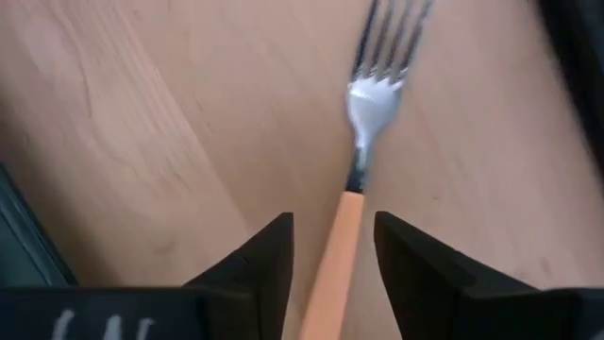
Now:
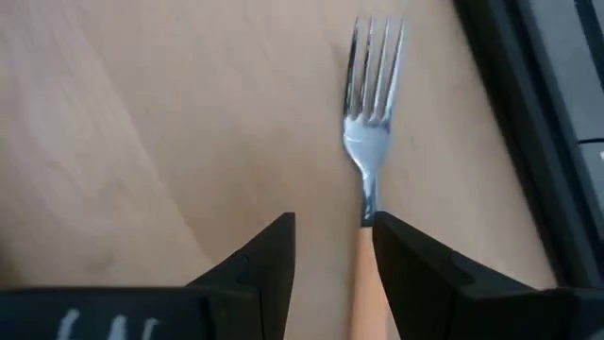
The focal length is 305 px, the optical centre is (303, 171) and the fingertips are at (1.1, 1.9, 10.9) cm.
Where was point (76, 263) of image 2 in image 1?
[147, 250]
